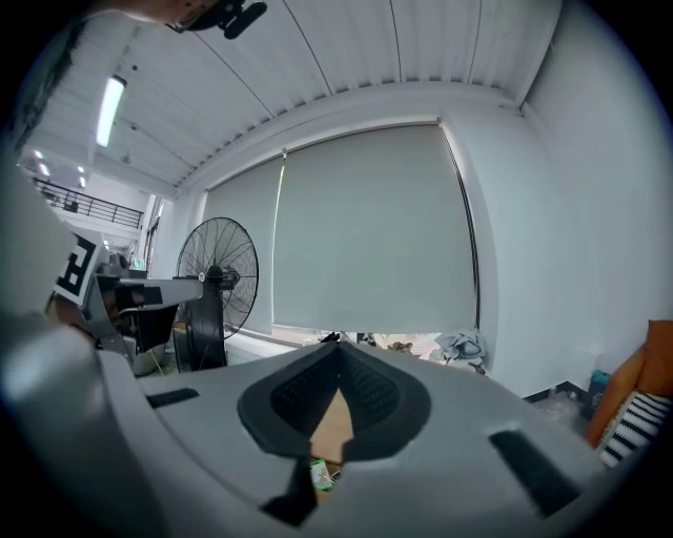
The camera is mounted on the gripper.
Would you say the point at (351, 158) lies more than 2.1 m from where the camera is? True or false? False.
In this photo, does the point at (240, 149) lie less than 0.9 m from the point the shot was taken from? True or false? False.
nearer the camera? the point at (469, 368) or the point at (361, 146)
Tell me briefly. The point at (469, 368), by the look of it.
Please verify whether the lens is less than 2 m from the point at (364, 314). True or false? True.
